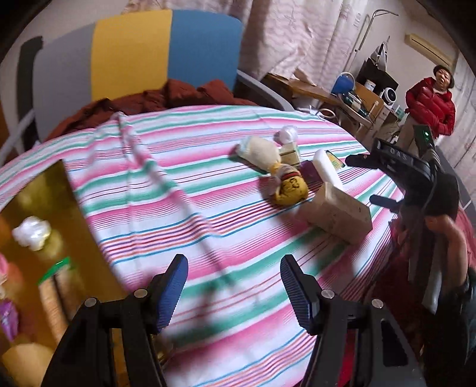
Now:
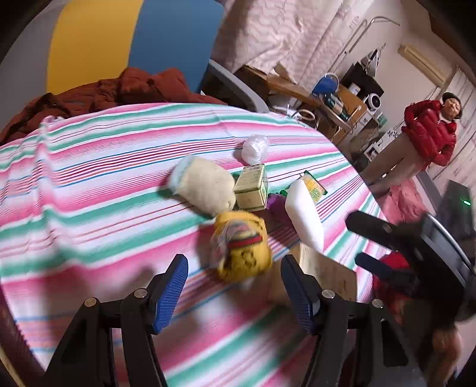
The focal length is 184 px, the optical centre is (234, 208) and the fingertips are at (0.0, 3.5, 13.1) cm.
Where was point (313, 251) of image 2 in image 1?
[333, 186]
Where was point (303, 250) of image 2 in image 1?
[327, 184]
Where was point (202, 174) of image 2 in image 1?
[259, 143]
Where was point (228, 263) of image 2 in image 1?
[282, 190]
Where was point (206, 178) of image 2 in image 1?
[262, 145]
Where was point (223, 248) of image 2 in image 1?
[278, 180]
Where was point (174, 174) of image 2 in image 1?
[241, 144]
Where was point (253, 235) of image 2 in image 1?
[295, 171]
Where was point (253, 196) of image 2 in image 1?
[292, 156]
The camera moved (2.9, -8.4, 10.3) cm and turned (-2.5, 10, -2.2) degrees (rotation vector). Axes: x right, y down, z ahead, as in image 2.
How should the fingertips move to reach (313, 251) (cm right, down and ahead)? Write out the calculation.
In image 1: (333, 186)
Lens distortion: too large to triangulate
Estimated depth ≈ 17.4 cm
Right of the camera ≈ 8.2 cm
Down from the camera ≈ 4.5 cm
From the fingertips = (right, down, depth) - fingertips = (8.2, 4.5, 17.4) - (0.0, 3.5, 13.1) = (8.2, 1.0, 4.3) cm
Between the fingers? no
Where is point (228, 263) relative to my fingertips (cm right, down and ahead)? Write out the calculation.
In image 1: (282, 190)
Lens distortion: small
Without the rotation = (282, 190) rotated by (2.5, -10, 2.2) degrees = (250, 184)
Parallax in y = 184 - 263 = -79 px
Pixels from centre = 184 - 208 = -24 px
Depth = (focal length × move down - pixels from centre × move ahead) / parallax = (184 × (-8.4) - (-24) × 10.3) / (-79) = (-1545.6 - (-247.2)) / (-79) = -1298.4 / (-79) = 16.4 cm
Right of the camera ≈ -0.5 cm
Down from the camera ≈ 5.2 cm
From the fingertips = (right, down, depth) - fingertips = (-0.5, 5.2, 16.4) - (0.0, 3.5, 13.1) = (-0.5, 1.7, 3.3) cm
Between the fingers? no
